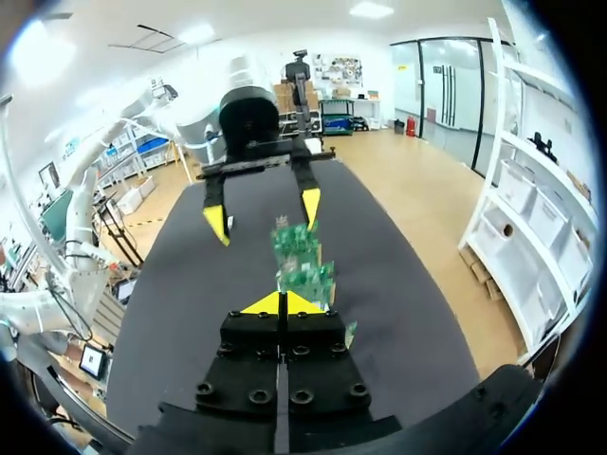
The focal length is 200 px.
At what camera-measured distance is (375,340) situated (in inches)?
9.90

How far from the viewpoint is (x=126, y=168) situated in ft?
11.950

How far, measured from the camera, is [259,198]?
626 millimetres

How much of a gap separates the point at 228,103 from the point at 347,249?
35.3cm

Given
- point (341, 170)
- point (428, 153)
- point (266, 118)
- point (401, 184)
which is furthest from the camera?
point (428, 153)

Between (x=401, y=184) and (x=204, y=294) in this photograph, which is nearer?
(x=204, y=294)

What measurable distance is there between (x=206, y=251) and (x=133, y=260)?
1.699 meters

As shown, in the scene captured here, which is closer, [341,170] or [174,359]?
[174,359]

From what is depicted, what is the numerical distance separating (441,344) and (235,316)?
0.335 m

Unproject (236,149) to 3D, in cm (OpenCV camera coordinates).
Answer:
(-6.8, -9.0, 23.1)

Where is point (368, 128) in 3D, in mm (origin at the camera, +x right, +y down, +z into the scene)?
(1632, -1979, 3711)

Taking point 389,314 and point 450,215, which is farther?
point 450,215

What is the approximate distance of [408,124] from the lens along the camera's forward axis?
336.7cm

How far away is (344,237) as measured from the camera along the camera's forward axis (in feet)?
1.454

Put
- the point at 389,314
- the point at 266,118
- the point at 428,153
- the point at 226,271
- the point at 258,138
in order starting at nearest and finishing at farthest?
the point at 266,118
the point at 258,138
the point at 389,314
the point at 226,271
the point at 428,153

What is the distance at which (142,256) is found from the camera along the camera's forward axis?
5.248 feet

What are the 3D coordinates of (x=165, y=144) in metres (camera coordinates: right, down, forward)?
(-2.760, -1.693, 3.539)

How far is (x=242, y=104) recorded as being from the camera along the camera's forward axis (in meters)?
0.175

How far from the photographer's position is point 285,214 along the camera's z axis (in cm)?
54.2

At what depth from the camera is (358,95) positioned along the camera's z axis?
141.83 inches

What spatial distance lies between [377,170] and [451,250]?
139.7 centimetres

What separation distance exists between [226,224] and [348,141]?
11.412 ft

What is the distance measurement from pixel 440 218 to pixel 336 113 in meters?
3.190
